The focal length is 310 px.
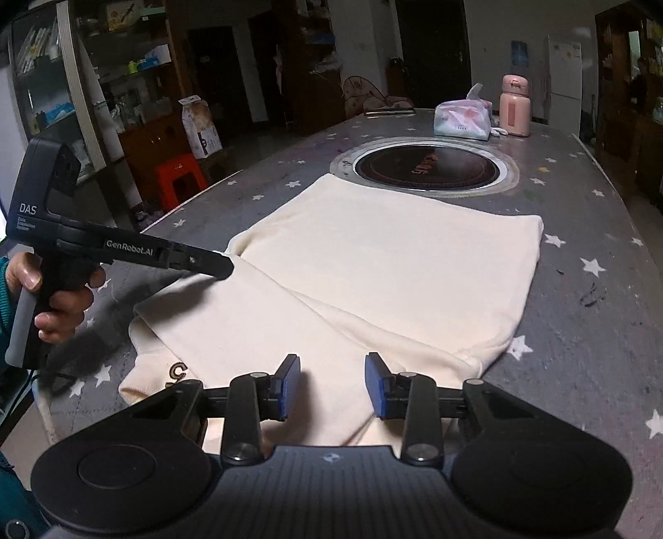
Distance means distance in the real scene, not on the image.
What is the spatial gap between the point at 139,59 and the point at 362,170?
7.900 feet

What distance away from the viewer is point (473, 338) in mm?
177

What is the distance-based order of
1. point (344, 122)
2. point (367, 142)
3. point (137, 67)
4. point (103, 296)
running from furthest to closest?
point (137, 67) > point (344, 122) > point (367, 142) > point (103, 296)

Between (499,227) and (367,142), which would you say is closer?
(499,227)

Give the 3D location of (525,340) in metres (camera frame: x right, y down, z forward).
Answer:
(0.132, 0.036, 0.178)

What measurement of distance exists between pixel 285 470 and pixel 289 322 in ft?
0.50

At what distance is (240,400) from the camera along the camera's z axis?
79 millimetres

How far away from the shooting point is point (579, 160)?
0.44 meters

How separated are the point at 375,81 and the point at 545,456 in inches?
173.70

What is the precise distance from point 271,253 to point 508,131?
648mm

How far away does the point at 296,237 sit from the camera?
1.005 ft

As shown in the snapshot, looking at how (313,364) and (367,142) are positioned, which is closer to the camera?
(313,364)

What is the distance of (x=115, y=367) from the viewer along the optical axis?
0.21 metres

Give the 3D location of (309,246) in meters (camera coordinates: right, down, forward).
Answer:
(-0.021, -0.038, 0.290)

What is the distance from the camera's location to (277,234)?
0.32 meters

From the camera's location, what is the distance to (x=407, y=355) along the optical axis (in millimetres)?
163

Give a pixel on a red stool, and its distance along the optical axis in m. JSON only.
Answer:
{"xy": [178, 178], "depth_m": 1.778}

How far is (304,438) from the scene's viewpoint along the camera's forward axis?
133 mm
